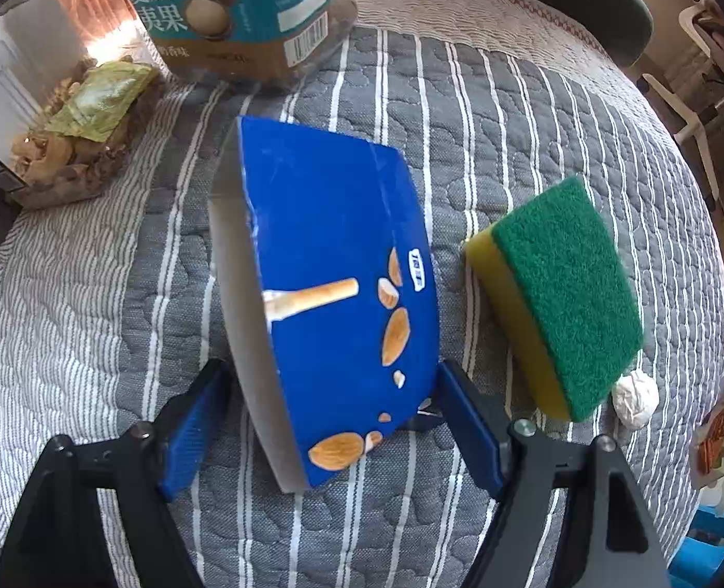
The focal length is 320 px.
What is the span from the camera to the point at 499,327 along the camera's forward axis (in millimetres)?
126

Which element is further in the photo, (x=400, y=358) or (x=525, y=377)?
(x=525, y=377)

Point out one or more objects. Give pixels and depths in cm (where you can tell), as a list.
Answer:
- sponge (558, 299): 9.9 cm
- striped grey quilt (449, 138): 13.3 cm
- ball (634, 400)
- blue snack box (330, 294): 7.8 cm

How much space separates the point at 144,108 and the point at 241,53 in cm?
6.4

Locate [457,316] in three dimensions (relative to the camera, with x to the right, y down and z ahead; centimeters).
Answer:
(3.8, 0.9, 12.4)

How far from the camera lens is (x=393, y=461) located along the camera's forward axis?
11.1 cm

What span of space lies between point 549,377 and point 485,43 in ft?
0.665

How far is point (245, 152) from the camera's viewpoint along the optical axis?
65mm

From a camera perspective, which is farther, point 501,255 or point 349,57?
point 349,57

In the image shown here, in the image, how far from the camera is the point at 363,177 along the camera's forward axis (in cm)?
8.9

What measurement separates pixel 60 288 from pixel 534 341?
0.209m

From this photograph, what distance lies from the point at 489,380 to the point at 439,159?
0.098 meters

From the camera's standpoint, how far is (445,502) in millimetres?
110

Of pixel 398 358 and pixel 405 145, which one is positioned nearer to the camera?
pixel 398 358

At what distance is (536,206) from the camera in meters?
0.102

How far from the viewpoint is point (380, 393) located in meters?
0.089

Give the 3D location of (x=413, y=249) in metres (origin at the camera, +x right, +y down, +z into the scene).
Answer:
(0.017, -0.014, 0.103)

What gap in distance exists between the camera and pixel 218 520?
9.6 centimetres
